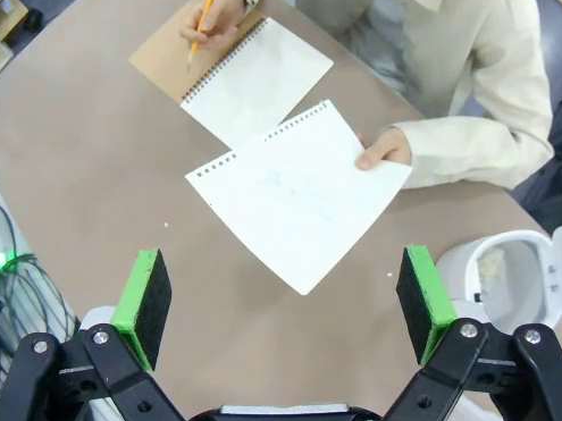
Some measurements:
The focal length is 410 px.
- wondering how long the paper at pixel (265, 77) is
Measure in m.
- 0.20 m
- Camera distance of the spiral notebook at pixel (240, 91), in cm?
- 62 cm
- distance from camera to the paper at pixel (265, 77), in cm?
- 63 cm
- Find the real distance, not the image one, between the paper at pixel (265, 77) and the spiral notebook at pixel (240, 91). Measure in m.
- 0.04 m
